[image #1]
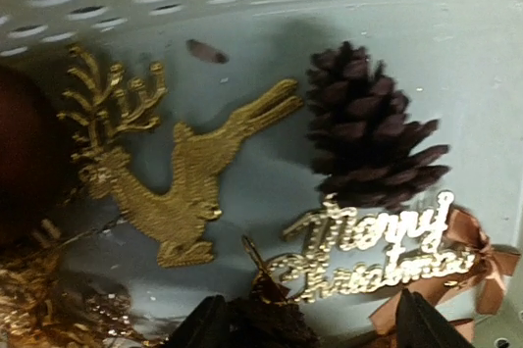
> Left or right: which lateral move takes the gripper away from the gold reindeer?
Right
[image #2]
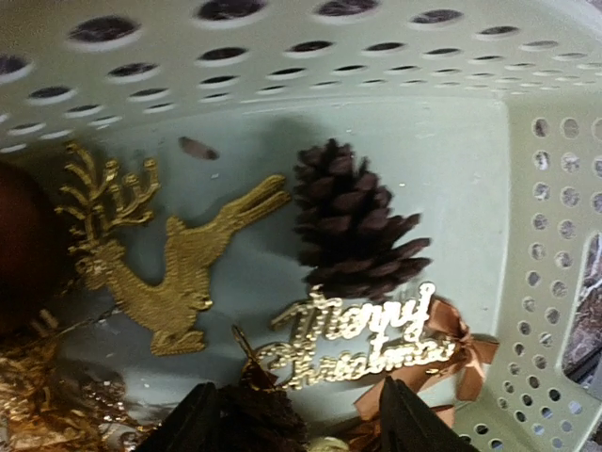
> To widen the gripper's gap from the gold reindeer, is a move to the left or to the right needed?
Right
